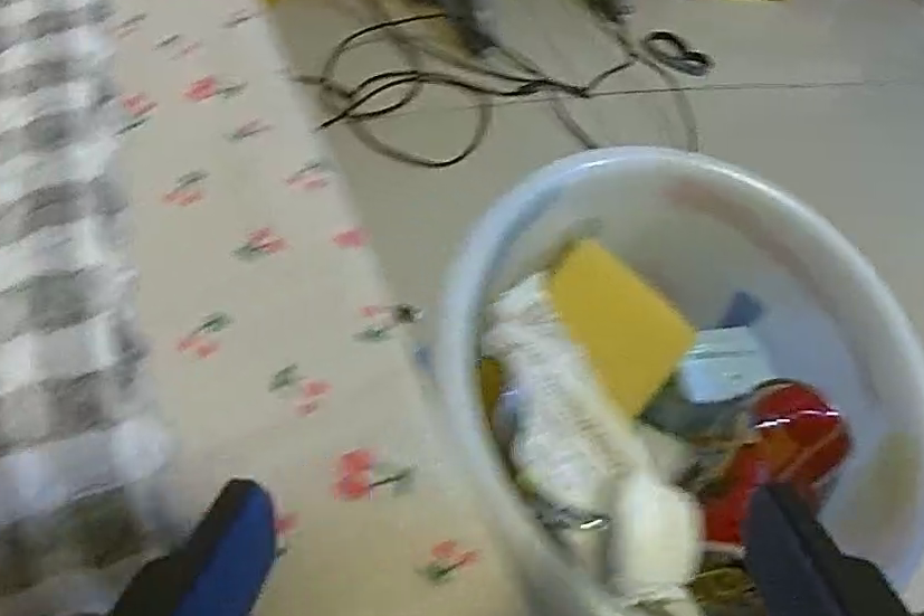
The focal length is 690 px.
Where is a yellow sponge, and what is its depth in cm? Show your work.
Location: (626, 324)
Opposite edges: (550, 267), (670, 377)
Apparent size = √((670 - 550)² + (377 - 267)²) = 163 px
Real size ≈ 6.3 cm
Depth = focal length · real size / apparent size = 690 · 6.3 / 163 = 26.7 cm
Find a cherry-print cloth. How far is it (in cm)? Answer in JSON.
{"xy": [268, 235], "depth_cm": 19.3}
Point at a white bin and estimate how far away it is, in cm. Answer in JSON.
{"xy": [693, 164], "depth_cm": 25.5}
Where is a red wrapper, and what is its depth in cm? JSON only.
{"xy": [793, 436], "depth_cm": 23.1}
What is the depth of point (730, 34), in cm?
92.1
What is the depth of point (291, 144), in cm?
21.4
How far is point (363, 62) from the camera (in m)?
0.697
